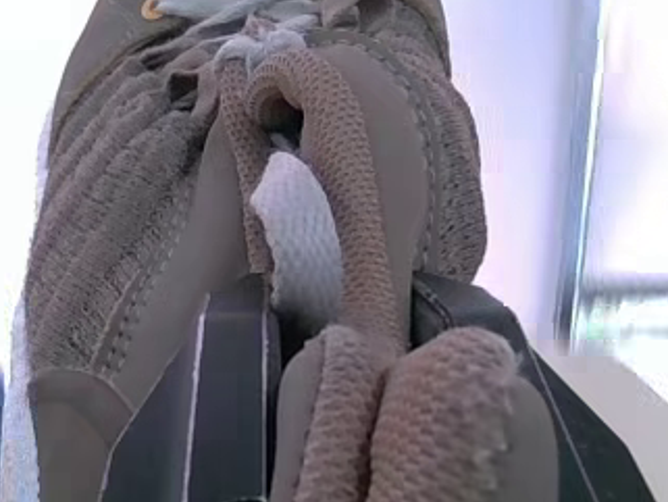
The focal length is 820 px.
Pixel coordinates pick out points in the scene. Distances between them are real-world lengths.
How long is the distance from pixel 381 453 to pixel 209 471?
0.013 m

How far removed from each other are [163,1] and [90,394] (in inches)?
3.13

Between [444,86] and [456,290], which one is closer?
[456,290]

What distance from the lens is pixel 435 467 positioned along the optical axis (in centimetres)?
5.9

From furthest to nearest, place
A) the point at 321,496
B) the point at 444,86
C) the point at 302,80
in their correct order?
the point at 444,86
the point at 302,80
the point at 321,496

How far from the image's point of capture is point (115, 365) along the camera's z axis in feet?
0.324

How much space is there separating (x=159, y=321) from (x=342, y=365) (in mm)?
41

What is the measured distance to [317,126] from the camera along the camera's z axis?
8.8 centimetres

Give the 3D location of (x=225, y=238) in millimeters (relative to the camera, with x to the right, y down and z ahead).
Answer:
(-14, -2, 101)

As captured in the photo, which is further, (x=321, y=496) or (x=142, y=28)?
(x=142, y=28)

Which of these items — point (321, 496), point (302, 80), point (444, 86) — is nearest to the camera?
point (321, 496)

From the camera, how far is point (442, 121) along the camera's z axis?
110 millimetres

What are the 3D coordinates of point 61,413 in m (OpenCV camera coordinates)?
(-0.034, 0.020, 0.098)

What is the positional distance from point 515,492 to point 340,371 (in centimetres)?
1.6

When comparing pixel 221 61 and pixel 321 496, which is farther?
pixel 221 61

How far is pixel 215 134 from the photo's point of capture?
11.0 centimetres

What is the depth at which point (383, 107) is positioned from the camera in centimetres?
8.9

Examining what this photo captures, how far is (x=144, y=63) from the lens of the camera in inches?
5.31

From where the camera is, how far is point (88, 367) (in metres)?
0.100

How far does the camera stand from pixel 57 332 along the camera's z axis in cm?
10.5

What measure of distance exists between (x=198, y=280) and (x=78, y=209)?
0.091 ft

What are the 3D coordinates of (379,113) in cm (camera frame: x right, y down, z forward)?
(0.5, -1.5, 8.9)
